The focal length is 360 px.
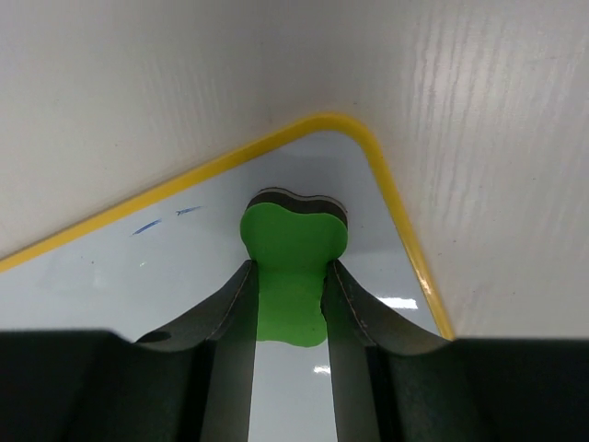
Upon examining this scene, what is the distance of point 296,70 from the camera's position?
0.406ft

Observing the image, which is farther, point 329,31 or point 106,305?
point 106,305

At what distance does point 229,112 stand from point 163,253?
79 millimetres

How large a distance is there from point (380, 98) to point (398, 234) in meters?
0.06

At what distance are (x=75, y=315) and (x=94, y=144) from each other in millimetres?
114

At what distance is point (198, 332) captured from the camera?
7.5cm

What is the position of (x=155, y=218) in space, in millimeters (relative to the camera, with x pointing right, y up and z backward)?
(-64, 3, -164)

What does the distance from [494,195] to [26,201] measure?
209 mm

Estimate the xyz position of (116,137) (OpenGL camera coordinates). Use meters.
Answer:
(-0.074, 0.036, -0.147)

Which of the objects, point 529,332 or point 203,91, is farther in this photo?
point 529,332

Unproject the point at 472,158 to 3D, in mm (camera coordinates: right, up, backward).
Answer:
(64, 24, -130)

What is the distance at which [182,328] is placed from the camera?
7.7 centimetres

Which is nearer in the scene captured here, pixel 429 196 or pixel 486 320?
pixel 429 196

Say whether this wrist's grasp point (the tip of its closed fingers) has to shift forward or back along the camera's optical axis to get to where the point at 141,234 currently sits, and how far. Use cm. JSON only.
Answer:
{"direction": "forward", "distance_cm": 2.1}

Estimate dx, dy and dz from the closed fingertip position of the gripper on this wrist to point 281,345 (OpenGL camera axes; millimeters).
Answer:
(-7, -48, -47)

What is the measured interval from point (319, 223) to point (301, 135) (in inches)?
1.32

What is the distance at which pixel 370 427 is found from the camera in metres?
0.07

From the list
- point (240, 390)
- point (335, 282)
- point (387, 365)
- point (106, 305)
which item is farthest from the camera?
point (106, 305)

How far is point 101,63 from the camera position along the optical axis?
0.433 feet

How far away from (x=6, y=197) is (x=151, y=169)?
82 mm

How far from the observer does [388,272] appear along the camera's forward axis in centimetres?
16.1

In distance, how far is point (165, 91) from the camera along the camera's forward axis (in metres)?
0.13

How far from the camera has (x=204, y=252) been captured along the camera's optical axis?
0.17 metres

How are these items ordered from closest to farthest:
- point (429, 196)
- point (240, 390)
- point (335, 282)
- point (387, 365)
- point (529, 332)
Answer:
point (387, 365)
point (240, 390)
point (335, 282)
point (429, 196)
point (529, 332)

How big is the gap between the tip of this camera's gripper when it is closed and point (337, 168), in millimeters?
44

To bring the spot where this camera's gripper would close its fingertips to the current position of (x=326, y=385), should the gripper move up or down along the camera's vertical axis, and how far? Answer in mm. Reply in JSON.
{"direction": "down", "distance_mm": 76}

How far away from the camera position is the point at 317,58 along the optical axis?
0.397 ft
